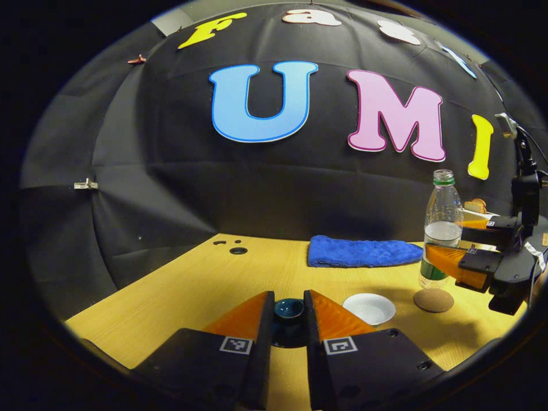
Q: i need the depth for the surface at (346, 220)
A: 52.8 centimetres.
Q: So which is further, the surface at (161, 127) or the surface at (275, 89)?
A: The surface at (161, 127).
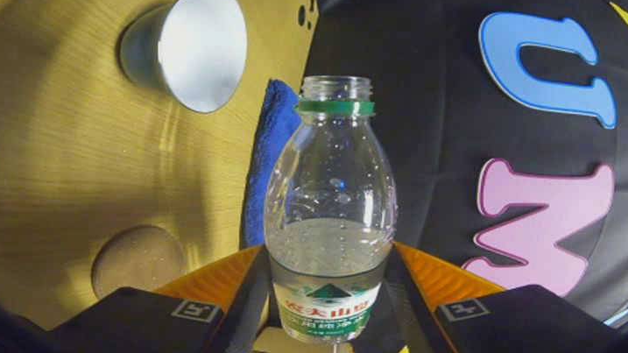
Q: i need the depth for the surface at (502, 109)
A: 52.8 centimetres.
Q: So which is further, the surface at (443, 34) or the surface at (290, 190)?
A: The surface at (443, 34).
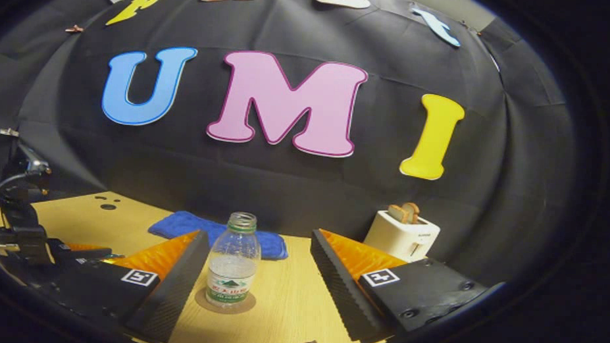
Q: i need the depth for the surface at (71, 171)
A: 40.2 centimetres.
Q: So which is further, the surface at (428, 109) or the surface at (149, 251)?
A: The surface at (428, 109).
